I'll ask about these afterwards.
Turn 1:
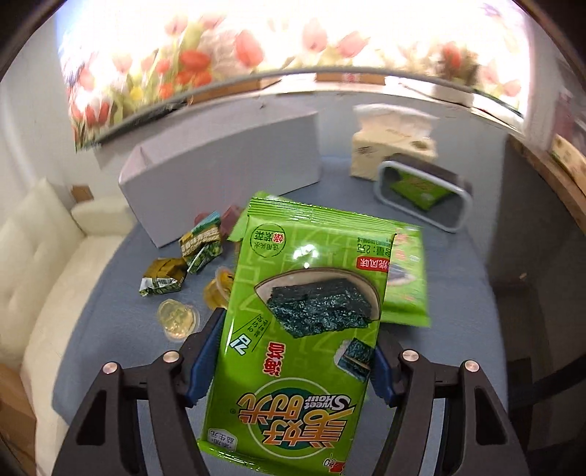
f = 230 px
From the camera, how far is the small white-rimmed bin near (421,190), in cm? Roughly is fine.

It's about 25 cm away.

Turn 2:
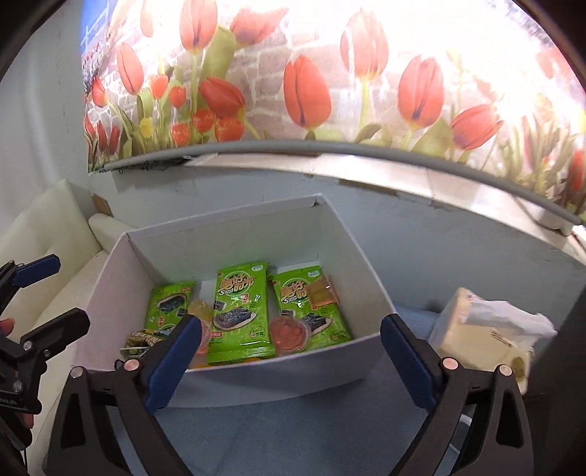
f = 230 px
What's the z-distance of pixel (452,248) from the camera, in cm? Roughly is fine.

Around 28 cm.

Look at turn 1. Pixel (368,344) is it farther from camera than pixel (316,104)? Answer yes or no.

No.

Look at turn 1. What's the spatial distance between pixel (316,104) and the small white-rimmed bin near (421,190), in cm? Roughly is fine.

They're about 33 cm apart.

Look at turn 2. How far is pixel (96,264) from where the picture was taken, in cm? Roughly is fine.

Looks like 80 cm.

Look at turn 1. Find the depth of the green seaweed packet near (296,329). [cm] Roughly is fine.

Somewhere near 9 cm.

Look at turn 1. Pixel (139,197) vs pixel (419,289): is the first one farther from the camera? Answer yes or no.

Yes.

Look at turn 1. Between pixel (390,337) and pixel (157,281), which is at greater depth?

Probably pixel (157,281).

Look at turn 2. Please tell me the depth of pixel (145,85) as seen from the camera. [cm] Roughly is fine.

27 cm, roughly.

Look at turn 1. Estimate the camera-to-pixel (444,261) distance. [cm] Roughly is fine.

It's 23 cm away.

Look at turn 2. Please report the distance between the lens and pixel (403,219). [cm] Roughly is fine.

I'd say 30 cm.

